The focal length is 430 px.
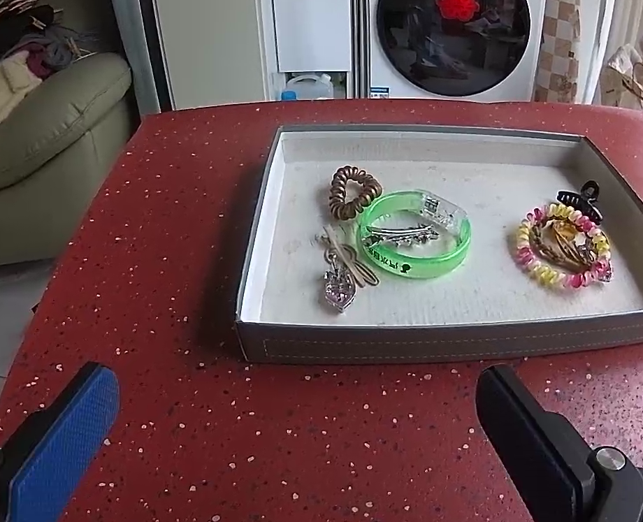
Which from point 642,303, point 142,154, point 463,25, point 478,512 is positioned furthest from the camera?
point 463,25

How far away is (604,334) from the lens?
8.10 inches

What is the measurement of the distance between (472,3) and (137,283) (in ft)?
4.126

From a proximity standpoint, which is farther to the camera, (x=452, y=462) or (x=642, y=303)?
(x=642, y=303)

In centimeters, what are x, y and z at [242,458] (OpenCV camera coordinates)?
(-3.7, 9.5, 18.8)

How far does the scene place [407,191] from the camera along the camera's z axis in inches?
11.95

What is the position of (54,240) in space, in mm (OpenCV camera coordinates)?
(-641, -43, 898)

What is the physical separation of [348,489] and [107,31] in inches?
51.95

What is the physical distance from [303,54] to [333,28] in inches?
5.08

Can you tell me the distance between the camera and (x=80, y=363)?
22.6 centimetres

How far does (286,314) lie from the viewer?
248 mm

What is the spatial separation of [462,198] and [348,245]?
0.108m

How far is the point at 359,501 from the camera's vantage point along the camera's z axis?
17.2 cm

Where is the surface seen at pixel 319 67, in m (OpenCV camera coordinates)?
(-0.002, -0.619, 1.287)

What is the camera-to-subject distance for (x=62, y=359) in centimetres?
22.8

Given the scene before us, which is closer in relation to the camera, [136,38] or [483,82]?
[136,38]

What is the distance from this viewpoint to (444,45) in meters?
1.173

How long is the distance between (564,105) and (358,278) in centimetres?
43.0

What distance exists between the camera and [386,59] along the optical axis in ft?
3.995

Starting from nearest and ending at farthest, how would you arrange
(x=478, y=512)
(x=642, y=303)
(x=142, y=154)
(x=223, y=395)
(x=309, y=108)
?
1. (x=478, y=512)
2. (x=223, y=395)
3. (x=642, y=303)
4. (x=142, y=154)
5. (x=309, y=108)

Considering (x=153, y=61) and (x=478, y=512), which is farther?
(x=153, y=61)

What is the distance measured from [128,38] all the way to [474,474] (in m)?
1.155

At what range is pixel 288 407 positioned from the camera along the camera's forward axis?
208 mm
